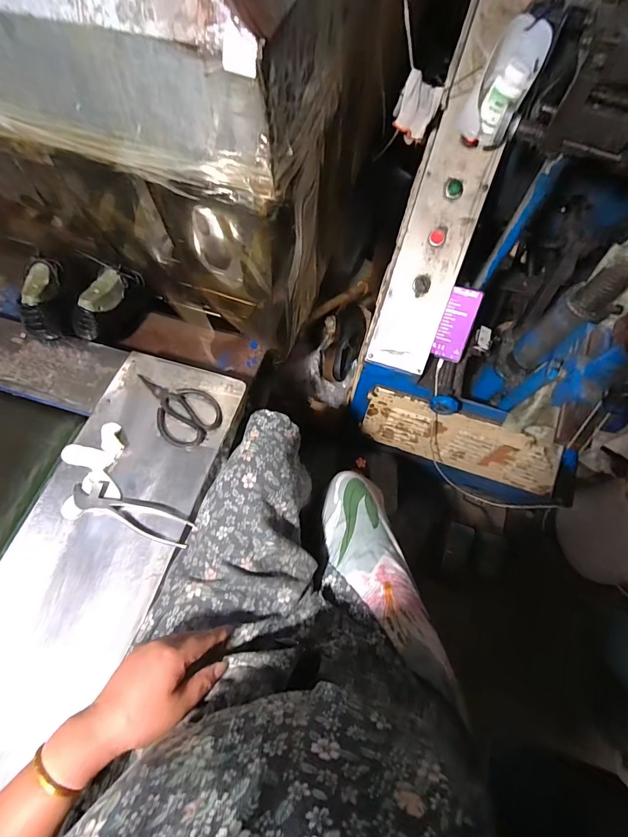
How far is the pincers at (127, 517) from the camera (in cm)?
57.9
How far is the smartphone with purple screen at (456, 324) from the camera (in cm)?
86.3
